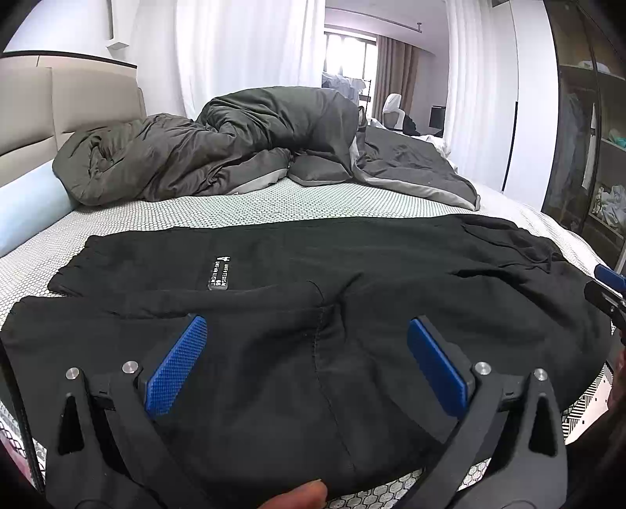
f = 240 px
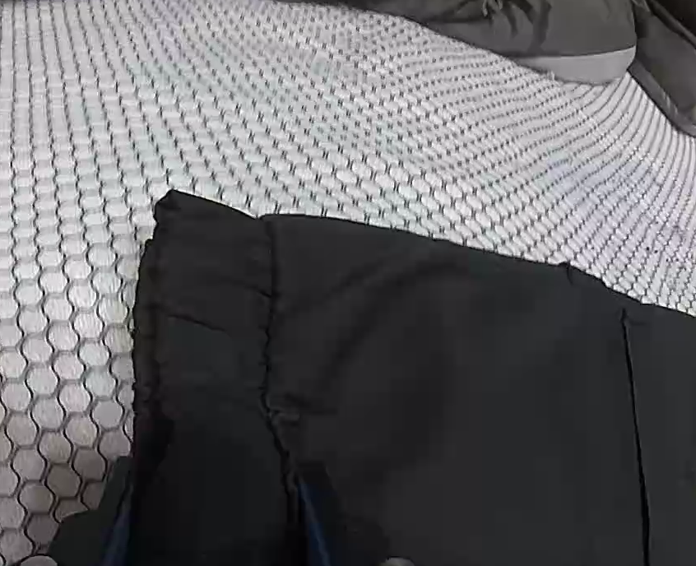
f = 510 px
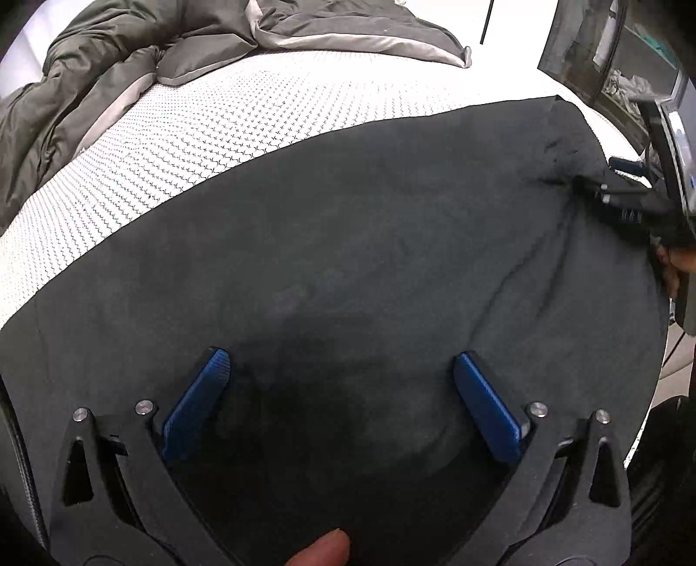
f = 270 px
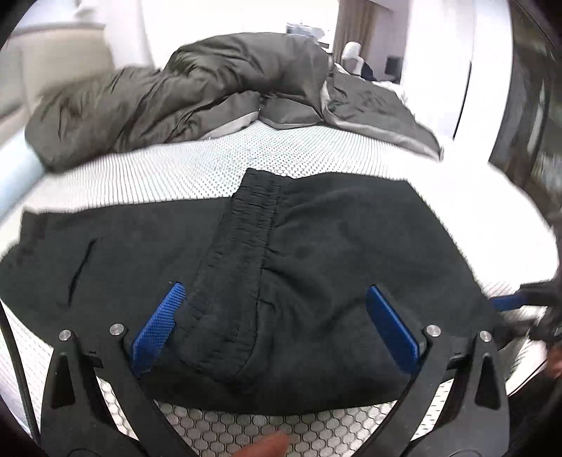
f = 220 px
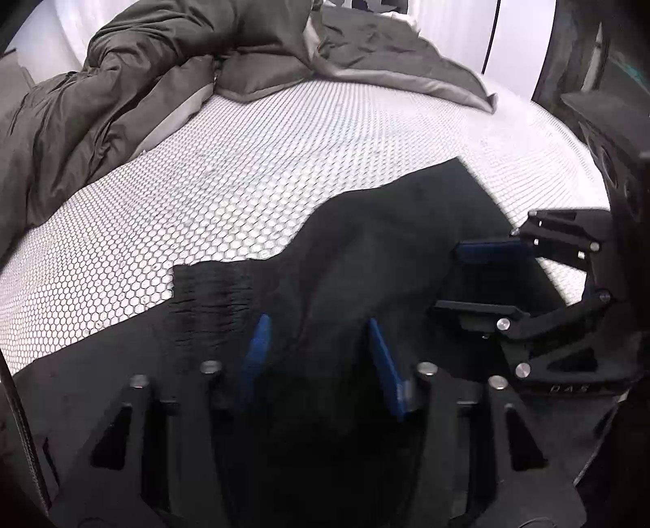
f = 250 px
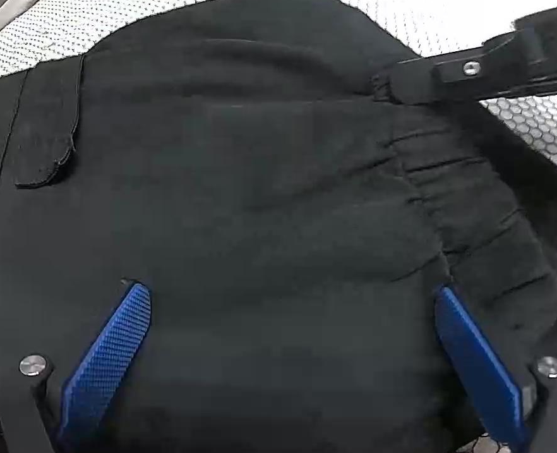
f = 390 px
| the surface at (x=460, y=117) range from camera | 18 cm. |
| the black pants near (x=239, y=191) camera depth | 16 cm. |
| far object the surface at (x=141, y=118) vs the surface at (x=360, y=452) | The surface at (x=141, y=118). |
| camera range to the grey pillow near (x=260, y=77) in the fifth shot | 36 cm. |
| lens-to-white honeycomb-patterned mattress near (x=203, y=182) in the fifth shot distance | 23 cm. |
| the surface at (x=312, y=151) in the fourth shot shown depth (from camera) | 45 cm. |
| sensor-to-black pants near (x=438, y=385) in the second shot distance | 16 cm. |
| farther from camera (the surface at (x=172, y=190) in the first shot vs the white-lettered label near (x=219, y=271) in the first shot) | The surface at (x=172, y=190) in the first shot. |
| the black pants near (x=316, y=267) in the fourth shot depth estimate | 17 cm. |
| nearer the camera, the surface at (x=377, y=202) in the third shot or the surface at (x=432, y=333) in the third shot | The surface at (x=432, y=333) in the third shot. |
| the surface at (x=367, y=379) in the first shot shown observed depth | 16 cm. |
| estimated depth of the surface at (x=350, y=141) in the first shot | 72 cm. |
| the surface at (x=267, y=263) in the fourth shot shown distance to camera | 17 cm. |
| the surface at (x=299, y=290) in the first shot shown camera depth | 20 cm. |
